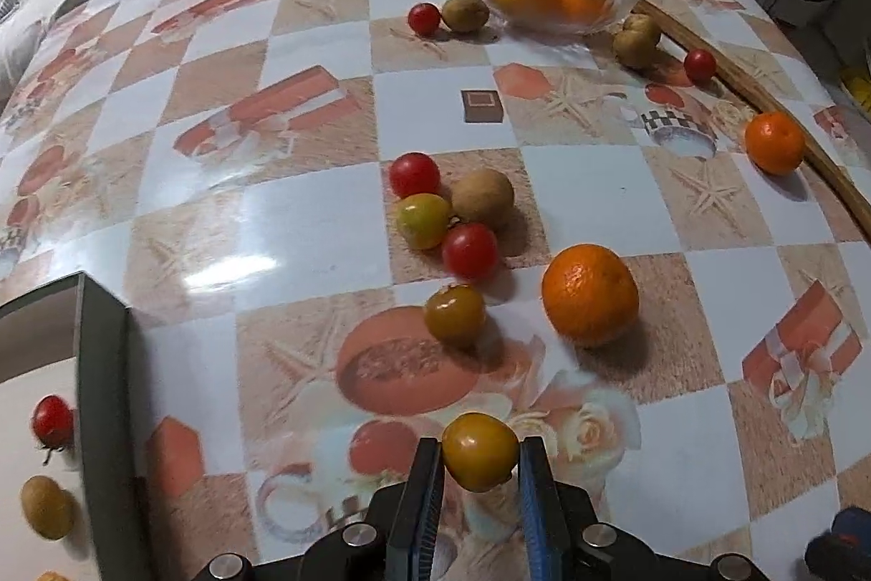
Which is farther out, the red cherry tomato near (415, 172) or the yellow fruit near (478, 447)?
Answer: the red cherry tomato
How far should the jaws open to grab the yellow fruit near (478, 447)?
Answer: 0.8 in
